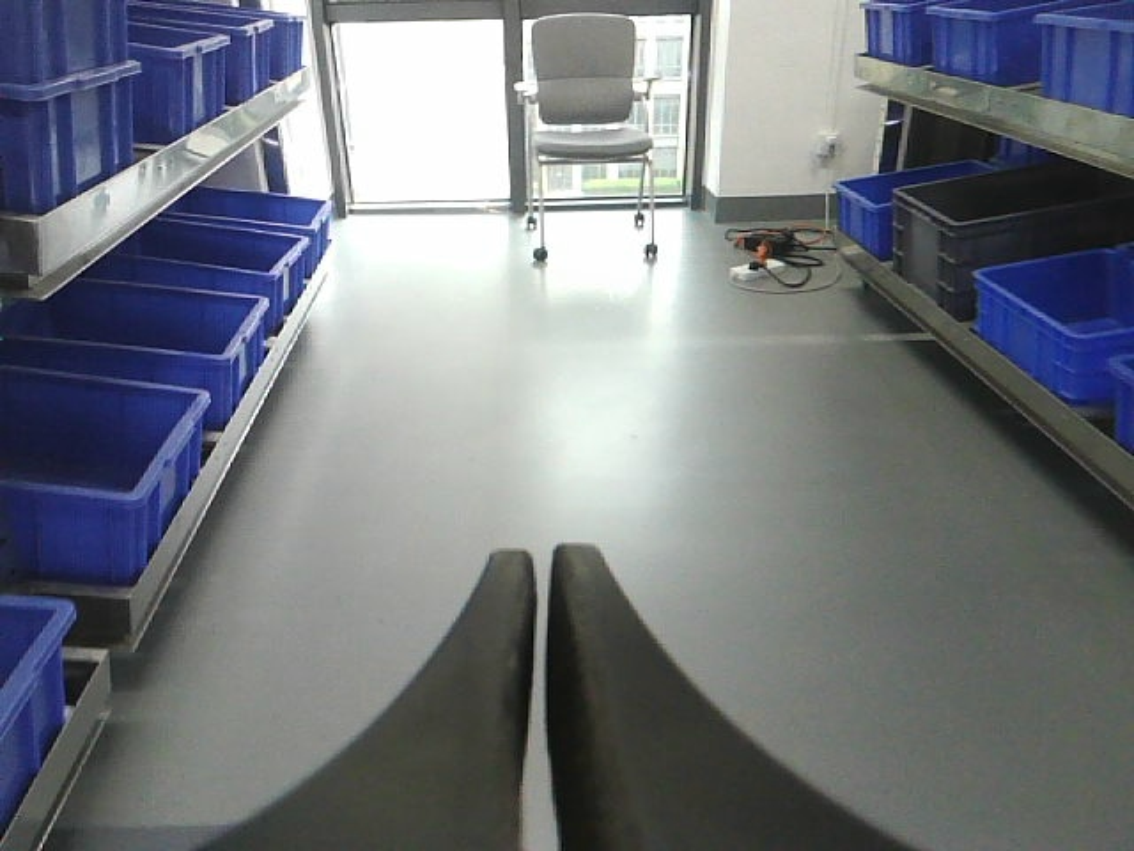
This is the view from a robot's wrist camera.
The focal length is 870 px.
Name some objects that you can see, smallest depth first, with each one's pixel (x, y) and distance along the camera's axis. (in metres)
- metal shelf: [39, 256]; 1.061 m
- blue plastic bin: [61, 137]; 1.099 m
- metal shelf: [85, 671]; 1.145 m
- metal shelf: [116, 617]; 1.267 m
- blue plastic bin: [179, 87]; 1.540 m
- blue plastic bin: [94, 472]; 1.565 m
- blue plastic bin: [1087, 54]; 1.616 m
- metal shelf: [1083, 133]; 1.662 m
- metal shelf: [1069, 428]; 1.722 m
- blue plastic bin: [213, 343]; 1.963 m
- blue plastic bin: [1062, 320]; 2.050 m
- blue plastic bin: [121, 268]; 2.110 m
- black plastic bin: [945, 231]; 2.168 m
- blue plastic bin: [279, 257]; 2.391 m
- blue plastic bin: [865, 208]; 2.658 m
- gray office chair: [583, 91]; 3.625 m

